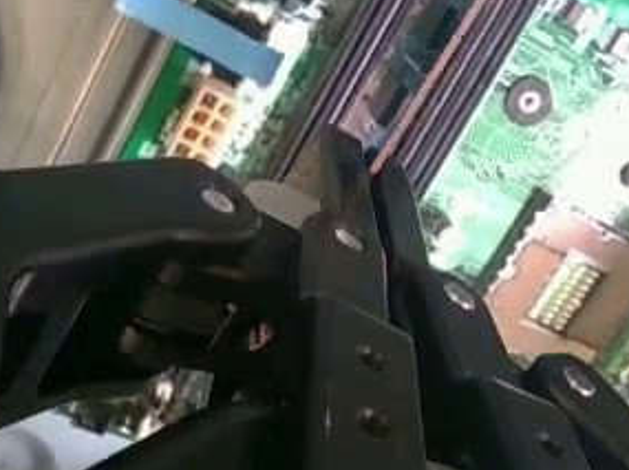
Prompt: What's the range from the camera to the surface at [360, 418]? Use cm.
Response: About 8.3 cm.

Prompt: Say the depth of the surface at [484, 217]. Use cm.
Response: About 21.7 cm from the camera.

Prompt: Depth-wise, the surface at [32, 210] or the surface at [407, 325]: which comes first?
Response: The surface at [32, 210] is closest.

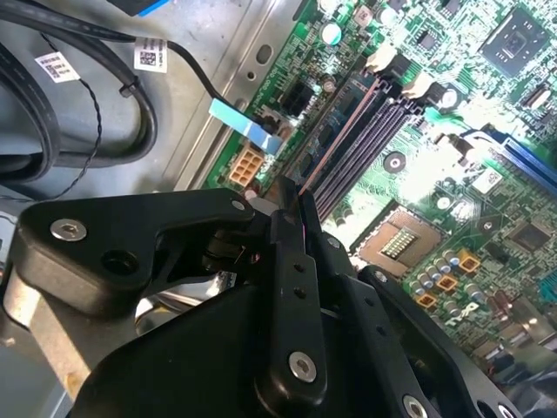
Prompt: What's the range from the camera to the ram at [335, 141]? Use cm.
Response: About 16.7 cm.

Prompt: Say the depth of the surface at [398, 100]. Use cm.
Response: About 15.2 cm from the camera.

Prompt: Depth-wise, the surface at [205, 194] or the surface at [186, 90]: which comes first?
Response: The surface at [205, 194] is closest.

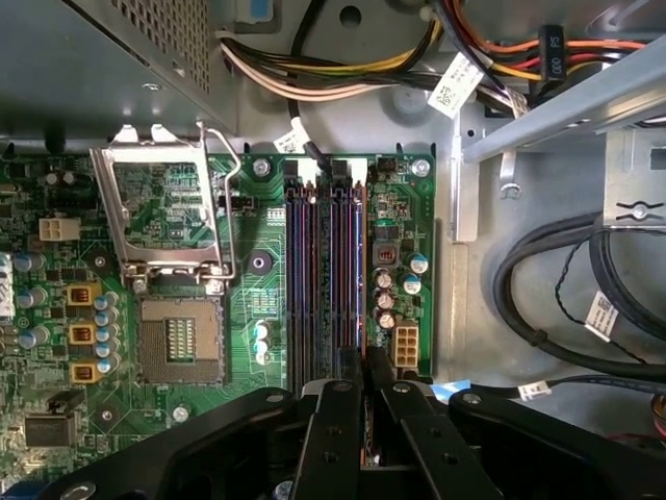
Prompt: What's the range from the camera to the surface at [322, 368]? Use cm.
Response: About 18.5 cm.

Prompt: Say the depth of the capacitors at [387, 286]. Use cm.
Response: About 18.1 cm from the camera.

Prompt: Depth-wise, the surface at [444, 199] or the surface at [650, 122]: which comes first?
Response: The surface at [650, 122] is closest.

